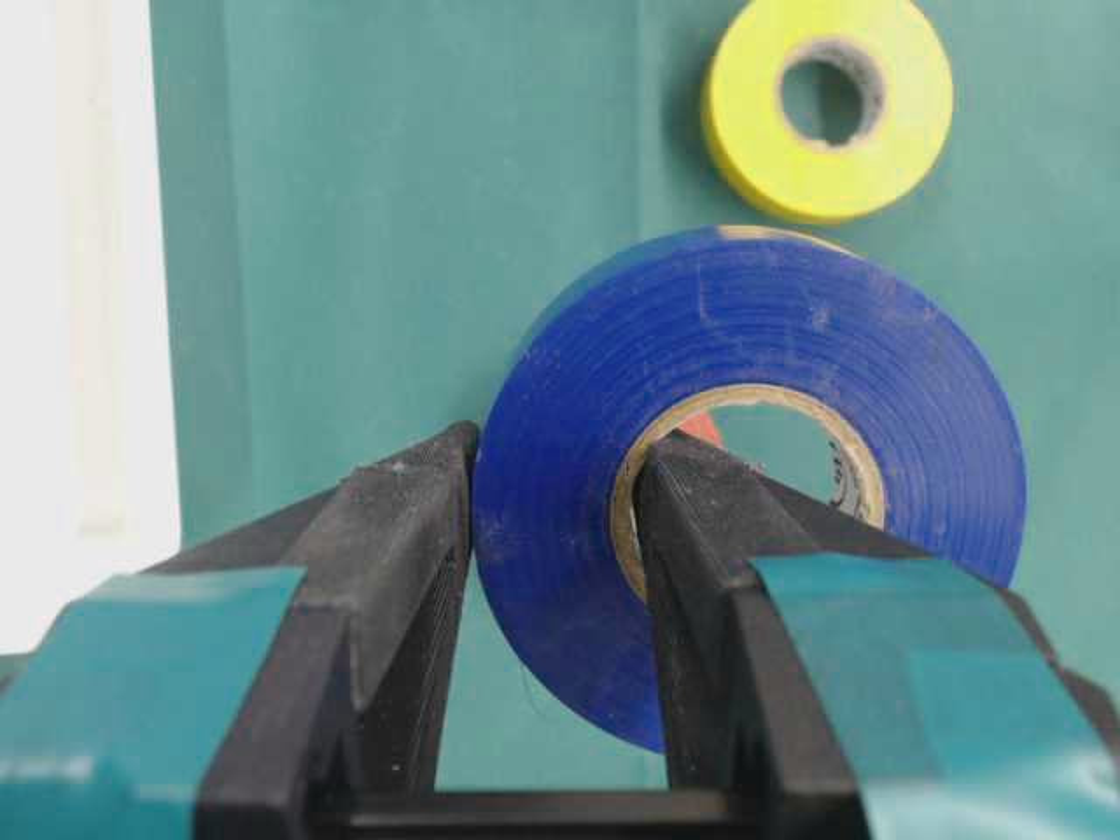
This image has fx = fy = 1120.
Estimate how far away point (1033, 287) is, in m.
0.360
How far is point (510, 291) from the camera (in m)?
0.352
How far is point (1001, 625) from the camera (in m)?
0.089
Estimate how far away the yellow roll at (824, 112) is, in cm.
34.0
